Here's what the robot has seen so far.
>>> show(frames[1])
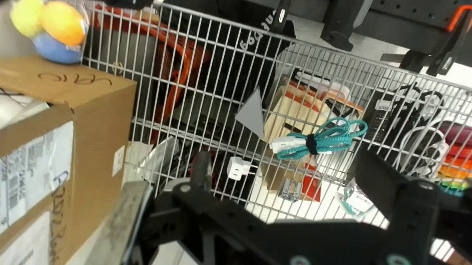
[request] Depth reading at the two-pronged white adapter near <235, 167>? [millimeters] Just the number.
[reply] 593
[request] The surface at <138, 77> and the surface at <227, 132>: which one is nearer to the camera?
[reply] surface at <138, 77>
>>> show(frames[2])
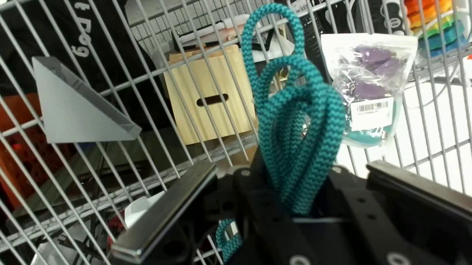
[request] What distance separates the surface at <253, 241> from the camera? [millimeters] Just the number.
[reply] 90
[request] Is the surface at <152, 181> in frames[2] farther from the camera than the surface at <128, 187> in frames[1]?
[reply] yes
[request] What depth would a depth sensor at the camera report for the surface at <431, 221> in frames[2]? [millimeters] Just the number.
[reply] 99
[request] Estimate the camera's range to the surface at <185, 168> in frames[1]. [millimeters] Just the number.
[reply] 746
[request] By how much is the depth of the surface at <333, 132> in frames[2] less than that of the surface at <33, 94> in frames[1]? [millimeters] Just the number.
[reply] 333
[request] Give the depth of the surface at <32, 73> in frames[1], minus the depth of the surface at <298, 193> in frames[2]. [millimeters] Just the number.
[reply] 394
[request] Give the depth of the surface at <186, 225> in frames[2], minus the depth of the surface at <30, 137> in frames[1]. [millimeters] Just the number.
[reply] -249
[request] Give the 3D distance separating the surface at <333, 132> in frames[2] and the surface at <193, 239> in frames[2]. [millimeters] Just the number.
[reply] 62
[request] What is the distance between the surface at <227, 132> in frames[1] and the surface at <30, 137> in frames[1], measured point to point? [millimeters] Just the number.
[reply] 486
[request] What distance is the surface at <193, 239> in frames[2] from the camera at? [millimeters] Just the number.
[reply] 92
